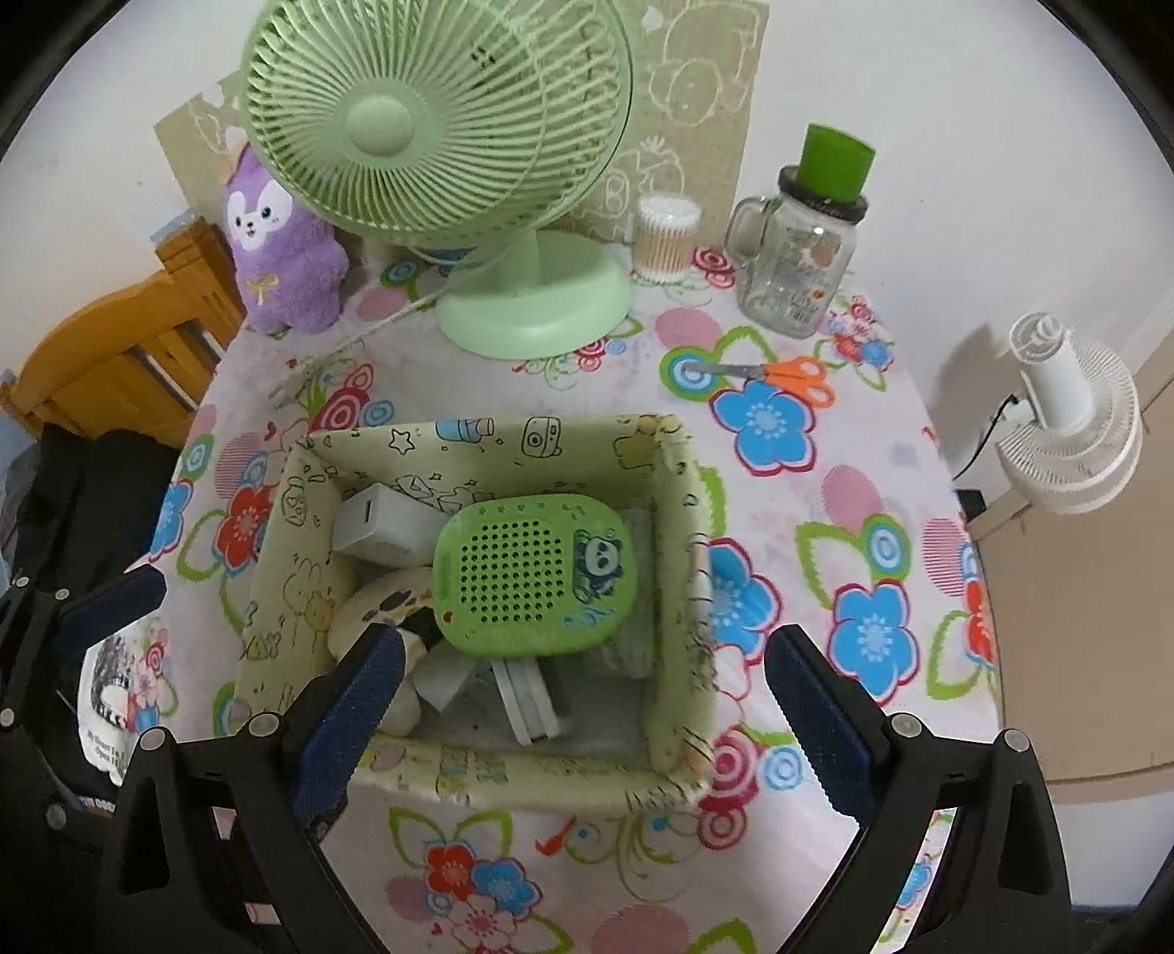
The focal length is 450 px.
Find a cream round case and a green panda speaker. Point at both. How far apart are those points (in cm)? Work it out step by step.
Cream round case: at (382, 606), depth: about 21.1 cm
Green panda speaker: at (533, 584), depth: about 19.0 cm
Difference across the image: about 8.3 cm
Depth difference = 21.1 - 19.0 = 2.1 cm
Straight-line distance = sqrt(difference across the image^2 + depth difference^2) = sqrt(8.3^2 + 2.1^2) = 8.6 cm
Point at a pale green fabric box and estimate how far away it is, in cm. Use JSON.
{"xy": [309, 588], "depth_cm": 19.4}
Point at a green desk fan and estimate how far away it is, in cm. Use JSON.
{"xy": [441, 133], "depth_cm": 14.1}
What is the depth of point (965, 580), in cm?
25.2
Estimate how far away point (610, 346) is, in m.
0.344
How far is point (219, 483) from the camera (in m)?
0.298
